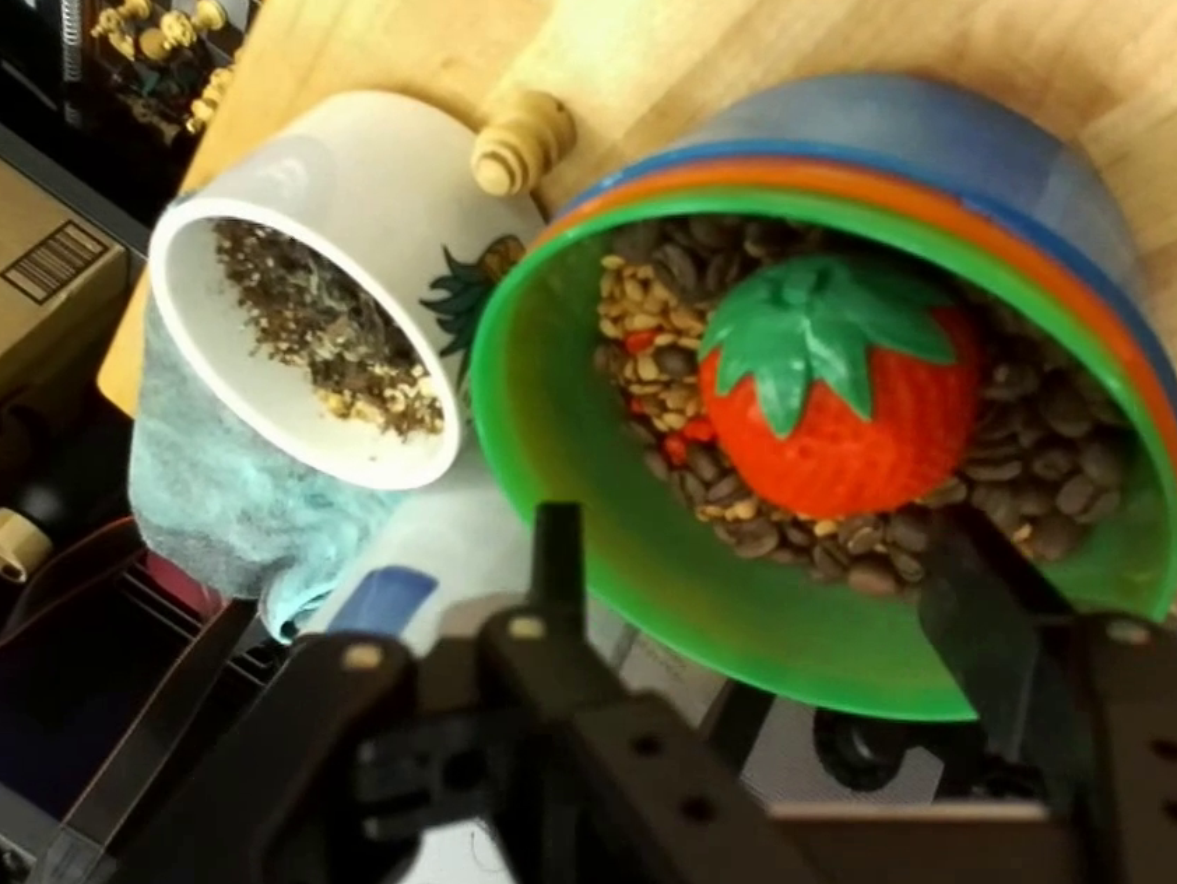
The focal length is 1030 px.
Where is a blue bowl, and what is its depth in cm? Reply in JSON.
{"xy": [900, 123], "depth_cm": 15.0}
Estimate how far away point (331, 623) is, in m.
0.230
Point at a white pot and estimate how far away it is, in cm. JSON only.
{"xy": [359, 183], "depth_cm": 20.9}
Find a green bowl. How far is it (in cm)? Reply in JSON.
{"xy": [814, 641], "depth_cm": 21.6}
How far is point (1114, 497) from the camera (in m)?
0.171
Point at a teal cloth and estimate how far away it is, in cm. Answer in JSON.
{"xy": [260, 526], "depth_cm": 38.1}
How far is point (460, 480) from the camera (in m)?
0.253
